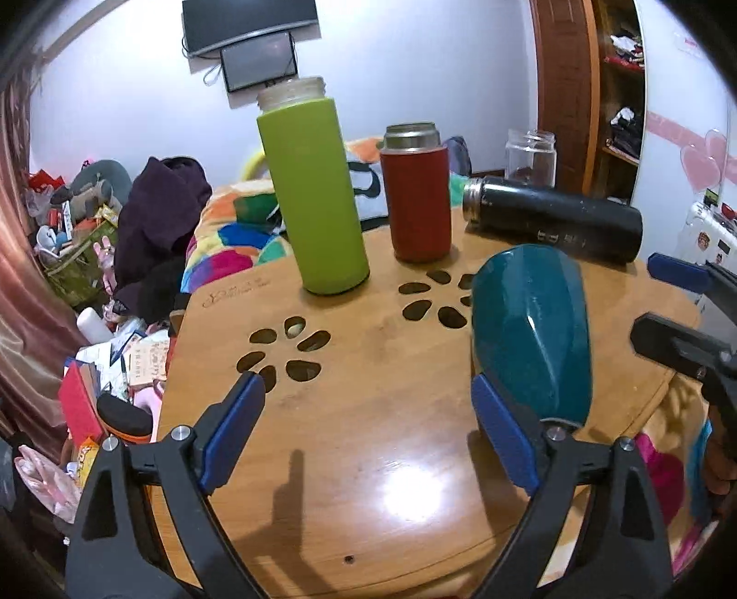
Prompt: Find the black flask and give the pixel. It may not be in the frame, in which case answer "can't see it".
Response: (553, 221)

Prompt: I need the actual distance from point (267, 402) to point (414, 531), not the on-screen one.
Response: 121mm

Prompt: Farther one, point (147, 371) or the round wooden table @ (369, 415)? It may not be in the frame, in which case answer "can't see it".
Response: Point (147, 371)

